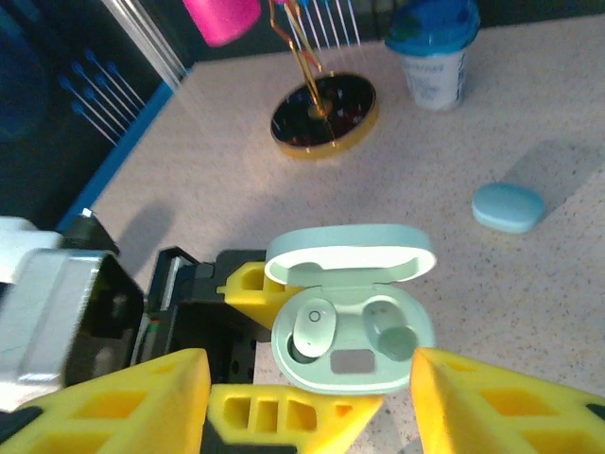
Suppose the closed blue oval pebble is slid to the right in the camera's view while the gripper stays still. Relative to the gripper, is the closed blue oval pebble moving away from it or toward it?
Away from it.

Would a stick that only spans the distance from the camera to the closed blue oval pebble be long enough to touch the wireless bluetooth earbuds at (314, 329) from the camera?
Yes.

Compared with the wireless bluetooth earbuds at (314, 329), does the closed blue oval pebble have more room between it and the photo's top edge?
No.

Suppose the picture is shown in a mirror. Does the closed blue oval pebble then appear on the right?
No.

